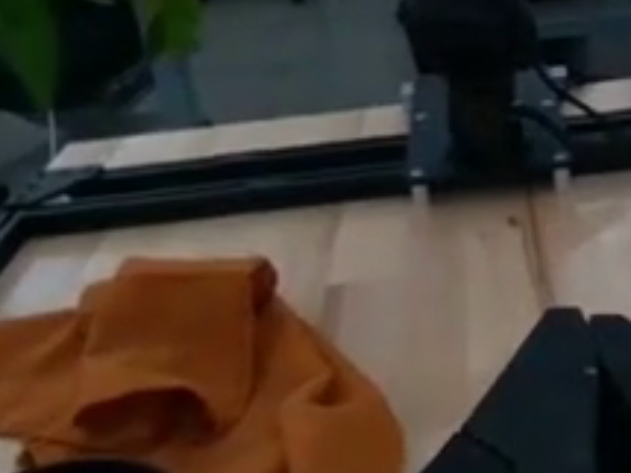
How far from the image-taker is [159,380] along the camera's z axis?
517 millimetres

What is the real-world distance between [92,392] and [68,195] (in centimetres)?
33.8

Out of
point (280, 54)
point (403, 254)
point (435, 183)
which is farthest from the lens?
point (280, 54)

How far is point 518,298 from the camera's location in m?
0.584

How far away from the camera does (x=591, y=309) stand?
55.8 centimetres

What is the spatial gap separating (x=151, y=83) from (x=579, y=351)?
2813mm

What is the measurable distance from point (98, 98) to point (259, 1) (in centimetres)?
209.1

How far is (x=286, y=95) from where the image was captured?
11.295ft

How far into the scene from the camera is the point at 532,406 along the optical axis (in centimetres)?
7.8

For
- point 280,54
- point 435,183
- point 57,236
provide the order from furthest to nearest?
1. point 280,54
2. point 57,236
3. point 435,183

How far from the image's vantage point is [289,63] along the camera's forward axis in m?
3.747

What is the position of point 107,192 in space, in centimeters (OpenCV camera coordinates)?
(-16.3, -3.6, 81.3)

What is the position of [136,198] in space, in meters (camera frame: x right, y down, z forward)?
(-0.136, -0.031, 0.790)

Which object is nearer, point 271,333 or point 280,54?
point 271,333

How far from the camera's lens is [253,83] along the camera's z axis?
141.63 inches

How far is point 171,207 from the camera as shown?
776mm

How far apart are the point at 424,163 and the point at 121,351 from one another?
0.275m

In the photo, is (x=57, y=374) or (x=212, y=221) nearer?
(x=57, y=374)

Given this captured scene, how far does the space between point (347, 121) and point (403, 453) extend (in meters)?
0.458

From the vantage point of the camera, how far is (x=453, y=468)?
2.71 inches

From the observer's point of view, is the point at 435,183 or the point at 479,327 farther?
the point at 435,183

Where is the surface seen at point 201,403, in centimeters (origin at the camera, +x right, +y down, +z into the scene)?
(-5.6, 8.7, 52.0)
